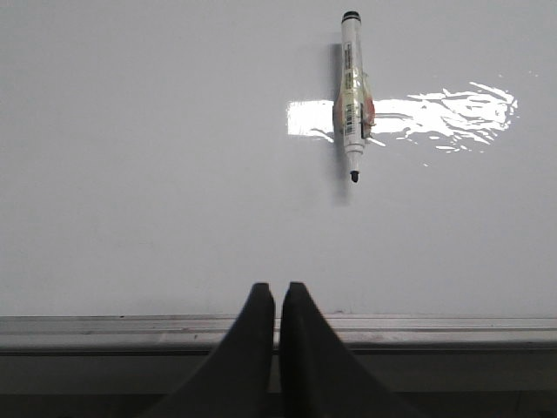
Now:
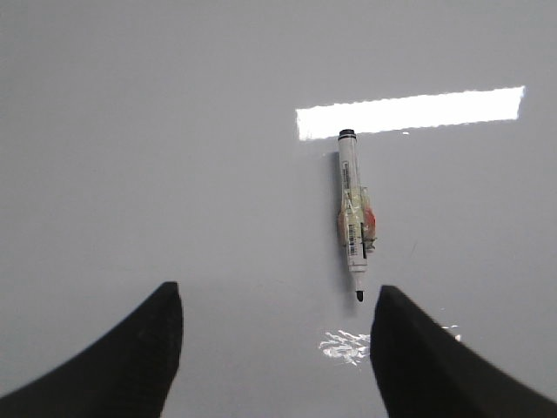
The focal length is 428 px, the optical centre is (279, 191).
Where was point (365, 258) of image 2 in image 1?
[362, 138]
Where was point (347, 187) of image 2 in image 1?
[349, 67]
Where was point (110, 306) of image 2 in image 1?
[78, 176]
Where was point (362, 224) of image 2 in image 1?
[362, 105]
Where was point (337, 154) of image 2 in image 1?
[338, 44]
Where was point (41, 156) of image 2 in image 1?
[17, 21]
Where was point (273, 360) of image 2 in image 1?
[255, 243]
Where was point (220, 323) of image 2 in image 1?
[200, 202]
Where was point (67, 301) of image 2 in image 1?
[30, 168]
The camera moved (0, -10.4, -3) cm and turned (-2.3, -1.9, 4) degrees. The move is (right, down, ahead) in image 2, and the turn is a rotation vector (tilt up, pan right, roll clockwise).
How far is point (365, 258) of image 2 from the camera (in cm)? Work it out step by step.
In image 1: (362, 138)
Lens distortion: small
Corrected for the turn = (362, 138) rotated by (2.3, 1.9, -4) degrees = (373, 114)
Parallax in y = 114 - 258 = -144 px
Pixels from centre = 114 - 191 = -77 px
Depth = (focal length * move down - pixels from centre * move ahead) / parallax = (428 * (-10.4) - (-77) * (-3)) / (-144) = (-4451.2 - 231) / (-144) = -4682.2 / (-144) = 32.5 cm
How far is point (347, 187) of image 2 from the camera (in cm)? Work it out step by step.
In image 1: (349, 67)
Lens distortion: small
Corrected for the turn = (349, 67) rotated by (2.3, 1.9, -4) degrees = (355, 42)
Parallax in y = 42 - 187 = -145 px
Pixels from centre = 42 - 191 = -149 px
Depth = (focal length * move down - pixels from centre * move ahead) / parallax = (428 * (-10.4) - (-149) * (-3)) / (-145) = (-4451.2 - 447) / (-145) = -4898.2 / (-145) = 33.8 cm
